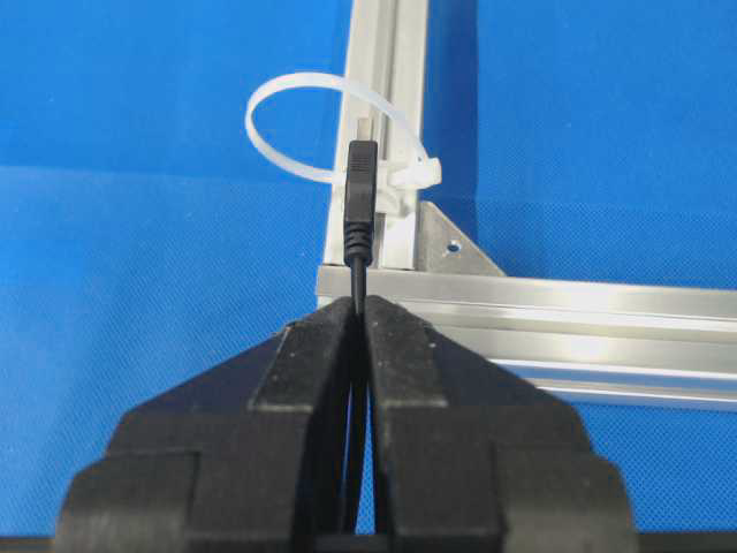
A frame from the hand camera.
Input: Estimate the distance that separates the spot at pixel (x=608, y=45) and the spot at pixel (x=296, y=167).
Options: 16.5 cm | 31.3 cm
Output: 16.5 cm
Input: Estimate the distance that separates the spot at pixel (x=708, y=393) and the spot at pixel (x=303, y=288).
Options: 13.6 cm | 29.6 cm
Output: 13.6 cm
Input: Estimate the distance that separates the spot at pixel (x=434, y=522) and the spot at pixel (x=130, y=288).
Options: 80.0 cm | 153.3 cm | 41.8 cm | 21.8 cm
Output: 21.8 cm
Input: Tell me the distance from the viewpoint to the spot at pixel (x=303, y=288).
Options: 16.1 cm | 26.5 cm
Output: 26.5 cm
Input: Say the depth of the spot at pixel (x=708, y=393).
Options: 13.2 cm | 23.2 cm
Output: 23.2 cm
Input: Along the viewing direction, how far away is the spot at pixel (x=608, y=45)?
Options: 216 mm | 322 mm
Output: 322 mm
